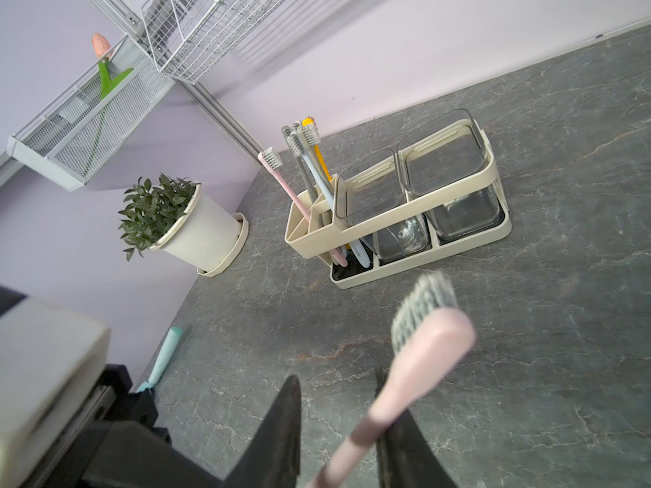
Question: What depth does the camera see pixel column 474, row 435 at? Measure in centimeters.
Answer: 22.3 centimeters

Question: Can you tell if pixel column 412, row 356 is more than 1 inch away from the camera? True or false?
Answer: true

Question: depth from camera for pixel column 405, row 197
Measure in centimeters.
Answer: 27.3 centimeters

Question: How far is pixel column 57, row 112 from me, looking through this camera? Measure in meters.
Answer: 0.545 meters

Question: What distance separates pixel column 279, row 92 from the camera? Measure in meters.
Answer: 0.649 meters

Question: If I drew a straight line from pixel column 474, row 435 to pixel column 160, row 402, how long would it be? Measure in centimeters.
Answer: 52.4 centimeters

